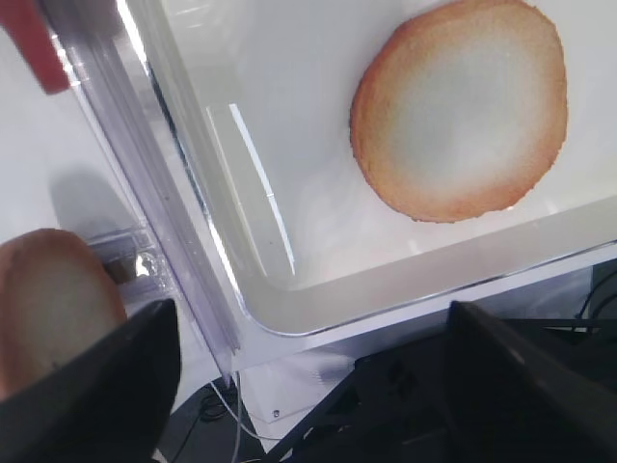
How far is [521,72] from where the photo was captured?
0.19m

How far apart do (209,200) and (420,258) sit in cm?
11.4

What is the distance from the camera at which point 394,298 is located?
0.24 meters

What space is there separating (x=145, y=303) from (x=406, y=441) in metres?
0.27

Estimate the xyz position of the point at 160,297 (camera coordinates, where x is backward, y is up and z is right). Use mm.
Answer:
(-234, -43, -74)

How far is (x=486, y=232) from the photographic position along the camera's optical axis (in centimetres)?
25.1

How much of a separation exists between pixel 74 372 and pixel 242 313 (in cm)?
16.8

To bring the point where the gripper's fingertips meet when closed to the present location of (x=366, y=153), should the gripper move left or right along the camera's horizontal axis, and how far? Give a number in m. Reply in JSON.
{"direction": "right", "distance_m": 0.023}

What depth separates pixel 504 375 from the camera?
88 millimetres

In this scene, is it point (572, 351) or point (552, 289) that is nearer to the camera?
point (572, 351)

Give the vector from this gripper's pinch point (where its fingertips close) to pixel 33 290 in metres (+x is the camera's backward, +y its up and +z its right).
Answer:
(-0.032, 0.002, -0.090)

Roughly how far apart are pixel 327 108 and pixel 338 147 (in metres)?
0.02

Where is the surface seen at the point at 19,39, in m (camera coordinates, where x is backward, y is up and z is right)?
(-0.109, 0.039, -0.066)

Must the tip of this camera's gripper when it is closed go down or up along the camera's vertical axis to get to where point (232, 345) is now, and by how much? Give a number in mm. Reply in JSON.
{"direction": "down", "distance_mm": 46}

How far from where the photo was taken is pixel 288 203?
224 millimetres

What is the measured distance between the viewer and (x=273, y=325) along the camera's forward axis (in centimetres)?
23.0

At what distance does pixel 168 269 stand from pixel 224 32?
10.4 centimetres

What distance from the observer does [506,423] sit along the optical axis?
8.8cm

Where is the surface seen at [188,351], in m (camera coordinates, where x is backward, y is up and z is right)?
(-0.255, -0.076, -0.065)

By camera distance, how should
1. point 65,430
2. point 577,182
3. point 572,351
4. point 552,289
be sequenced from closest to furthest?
point 65,430 < point 577,182 < point 572,351 < point 552,289

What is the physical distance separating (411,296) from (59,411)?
187 mm

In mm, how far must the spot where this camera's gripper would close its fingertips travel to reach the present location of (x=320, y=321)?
116

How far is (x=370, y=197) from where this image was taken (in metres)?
0.23

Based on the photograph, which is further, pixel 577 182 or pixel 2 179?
pixel 577 182

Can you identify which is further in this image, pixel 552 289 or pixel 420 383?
pixel 552 289

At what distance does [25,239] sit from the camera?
16.3 cm

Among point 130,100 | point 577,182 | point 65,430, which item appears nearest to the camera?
point 65,430
